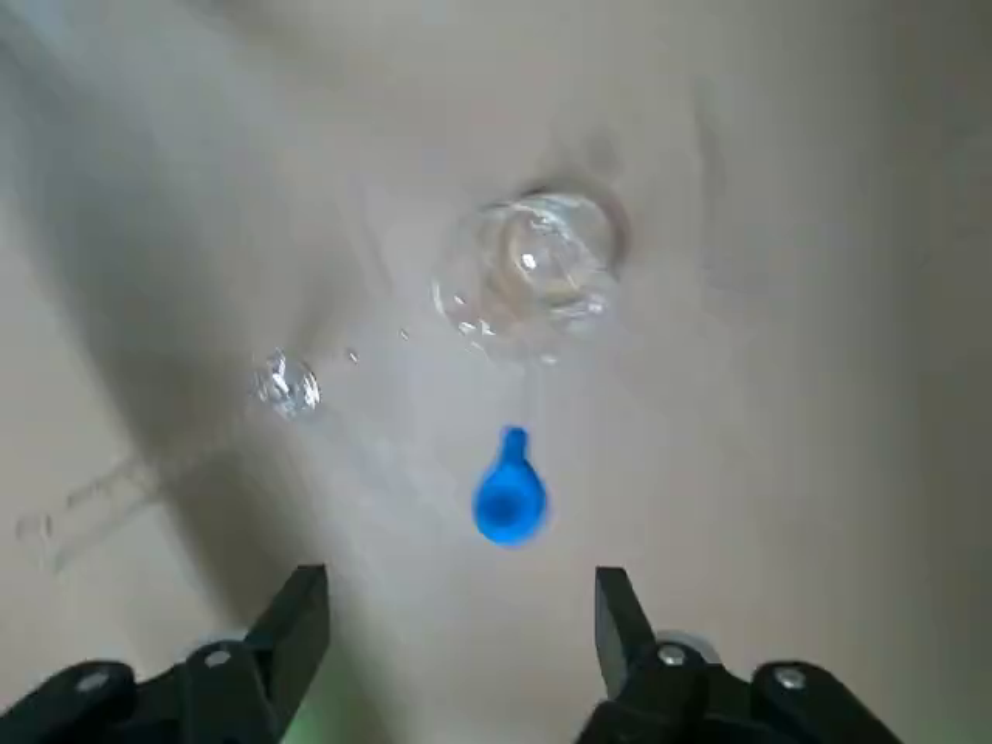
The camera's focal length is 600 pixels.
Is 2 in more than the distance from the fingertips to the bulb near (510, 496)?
no

